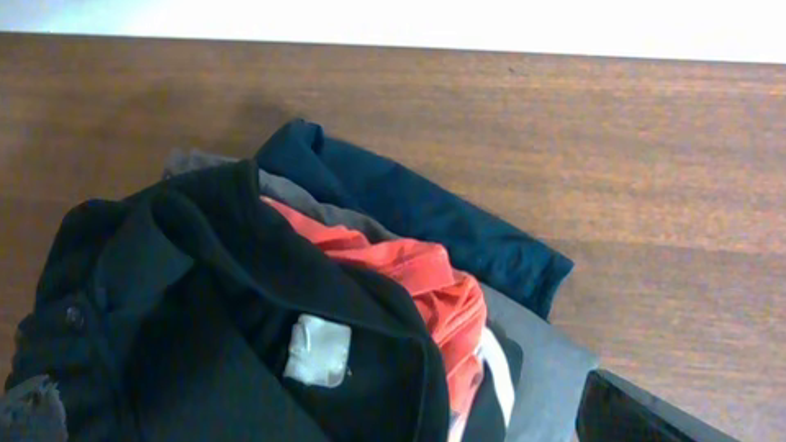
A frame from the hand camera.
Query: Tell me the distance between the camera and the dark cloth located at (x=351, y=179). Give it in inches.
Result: 15 in
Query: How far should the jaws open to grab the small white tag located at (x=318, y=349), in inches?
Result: 1 in
